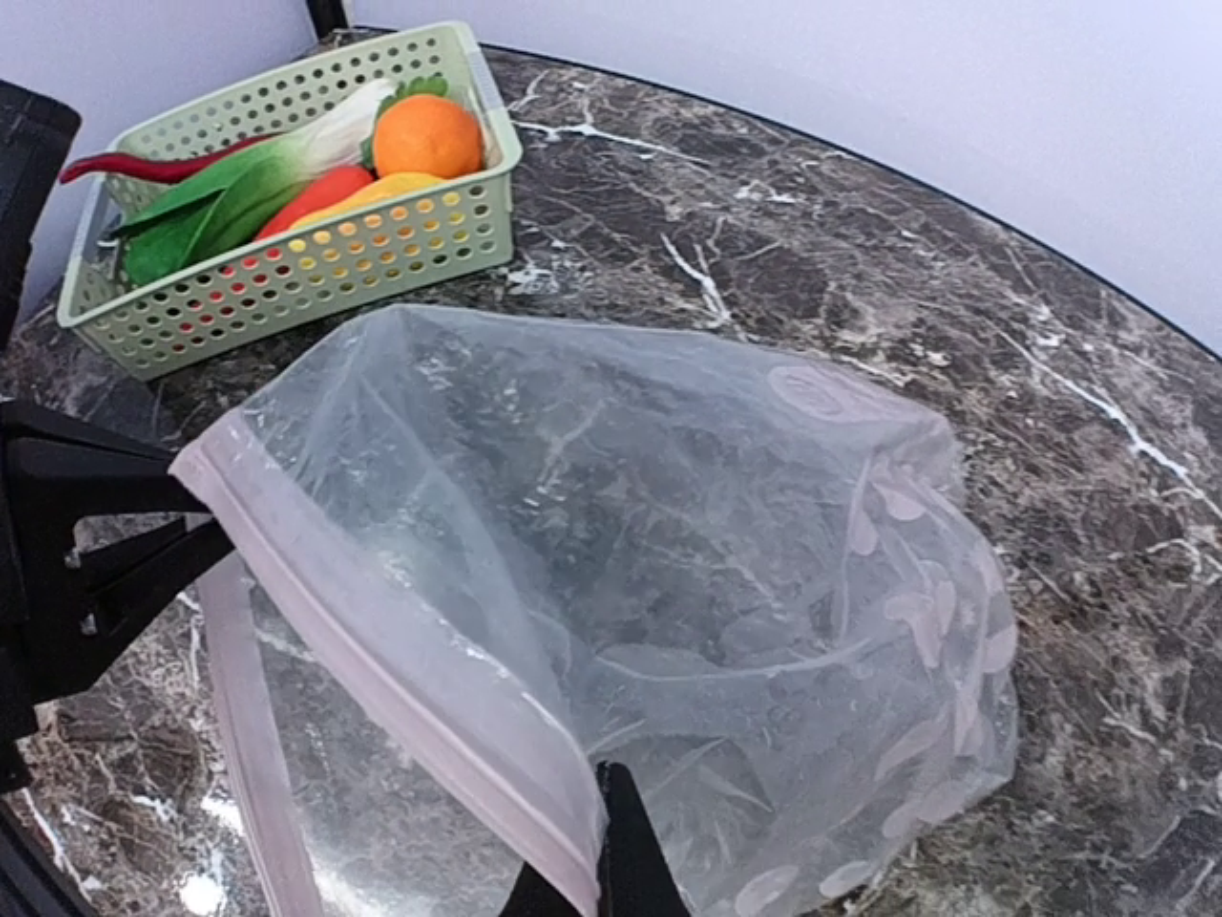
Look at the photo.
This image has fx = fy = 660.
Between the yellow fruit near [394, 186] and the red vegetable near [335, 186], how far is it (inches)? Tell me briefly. approx 2.5 inches
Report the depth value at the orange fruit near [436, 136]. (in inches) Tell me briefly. Depth: 14.5 inches.
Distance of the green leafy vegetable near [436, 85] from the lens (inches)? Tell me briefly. Somewhere near 16.0 inches.
